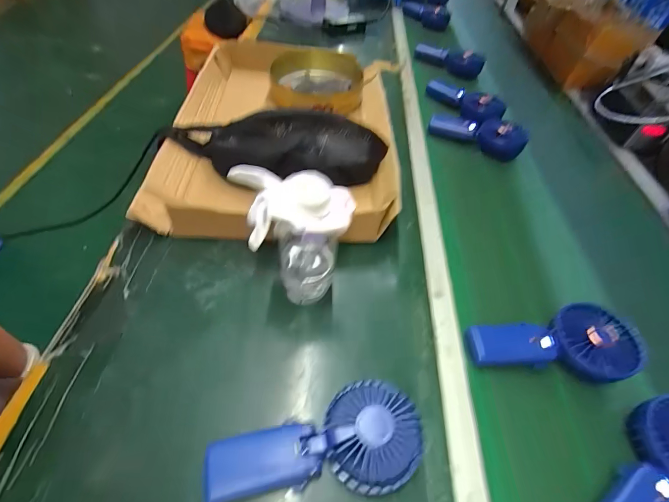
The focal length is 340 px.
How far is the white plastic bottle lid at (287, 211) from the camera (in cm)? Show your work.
Edge pixels: (227, 174), (350, 224)
True size ≈ 13.6 cm
Size in pixels = √((350 − 227)² + (224 − 174)²) = 133 px
Depth = focal length × true size / size in pixels = 340 × 13.6 / 133 = 34.8 cm
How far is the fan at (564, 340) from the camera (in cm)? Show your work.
Edge pixels: (466, 329), (645, 355)
True size ≈ 20.2 cm
Size in pixels = √((645 − 466)² + (355 − 329)²) = 181 px
Depth = focal length × true size / size in pixels = 340 × 20.2 / 181 = 37.9 cm
